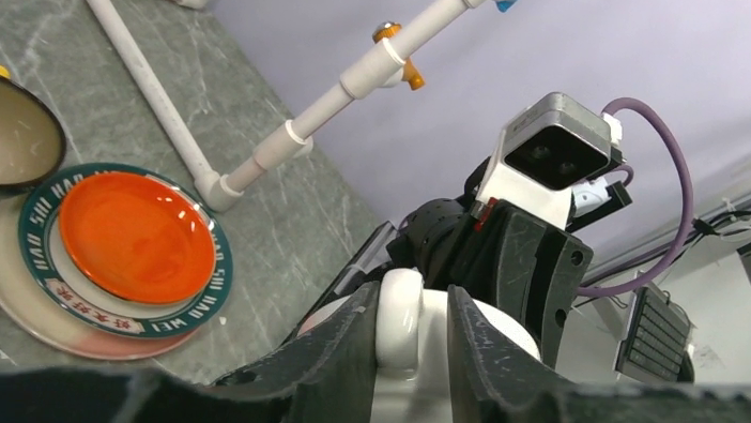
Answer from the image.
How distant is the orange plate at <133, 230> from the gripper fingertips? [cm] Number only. 44.0
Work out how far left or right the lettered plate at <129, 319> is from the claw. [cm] left 28.3
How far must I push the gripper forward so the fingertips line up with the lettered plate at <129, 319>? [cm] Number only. 13.2
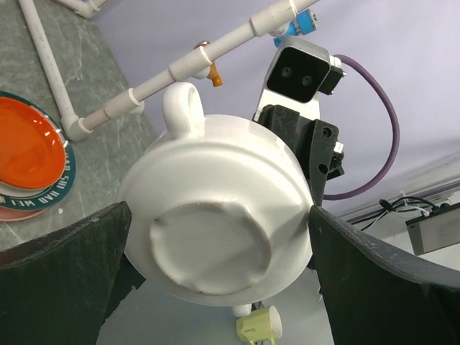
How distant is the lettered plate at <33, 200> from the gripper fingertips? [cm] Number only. 42.9
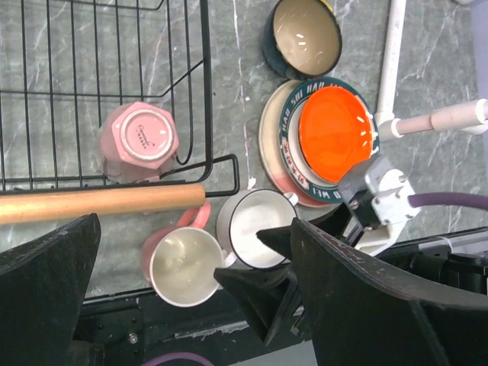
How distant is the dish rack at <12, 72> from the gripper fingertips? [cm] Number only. 35.5
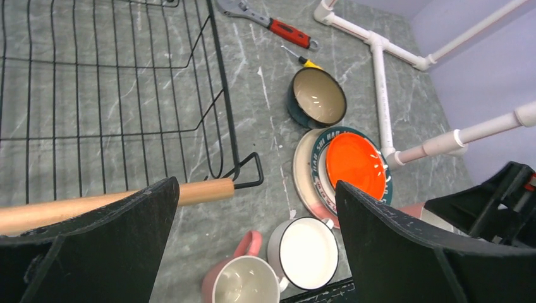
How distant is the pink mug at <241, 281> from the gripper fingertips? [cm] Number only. 28.5
